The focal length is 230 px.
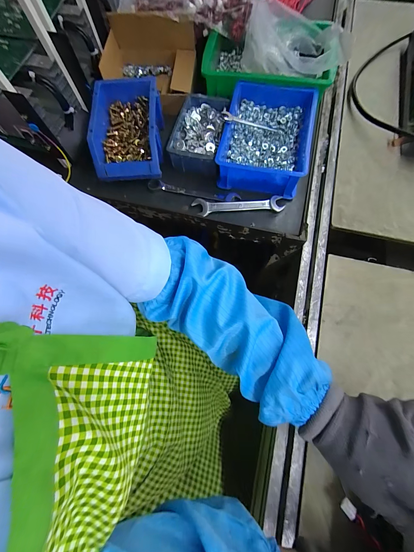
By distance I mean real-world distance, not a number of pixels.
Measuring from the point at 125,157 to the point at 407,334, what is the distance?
1.803 feet

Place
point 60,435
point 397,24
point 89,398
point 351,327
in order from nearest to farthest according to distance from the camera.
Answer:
point 60,435 < point 89,398 < point 351,327 < point 397,24

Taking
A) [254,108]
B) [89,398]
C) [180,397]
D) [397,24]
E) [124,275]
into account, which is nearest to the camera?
[89,398]

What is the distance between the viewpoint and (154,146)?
394mm

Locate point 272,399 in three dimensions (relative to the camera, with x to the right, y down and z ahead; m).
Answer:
(0.065, 0.124, 0.230)

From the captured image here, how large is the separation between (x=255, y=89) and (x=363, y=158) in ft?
0.803

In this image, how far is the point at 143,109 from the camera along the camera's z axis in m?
0.454

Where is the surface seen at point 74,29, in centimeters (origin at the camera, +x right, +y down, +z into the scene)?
(-24.1, -44.8, 41.9)

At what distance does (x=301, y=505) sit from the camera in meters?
0.292

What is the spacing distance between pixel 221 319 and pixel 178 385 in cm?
21.9

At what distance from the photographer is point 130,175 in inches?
16.24

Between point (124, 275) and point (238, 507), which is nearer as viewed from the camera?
point (124, 275)

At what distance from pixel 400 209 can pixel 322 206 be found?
0.128 meters

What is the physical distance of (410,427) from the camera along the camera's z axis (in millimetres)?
194

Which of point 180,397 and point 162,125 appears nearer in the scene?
point 180,397

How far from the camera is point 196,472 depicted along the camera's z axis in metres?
0.408

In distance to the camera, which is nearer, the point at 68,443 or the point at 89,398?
the point at 68,443

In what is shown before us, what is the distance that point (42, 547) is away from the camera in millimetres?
125

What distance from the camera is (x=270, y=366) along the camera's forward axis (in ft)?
0.798

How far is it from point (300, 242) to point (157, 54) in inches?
20.69

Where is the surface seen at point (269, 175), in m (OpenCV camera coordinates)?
(0.103, -0.167, 0.383)

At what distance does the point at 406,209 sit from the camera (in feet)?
1.311

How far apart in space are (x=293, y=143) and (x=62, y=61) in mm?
427
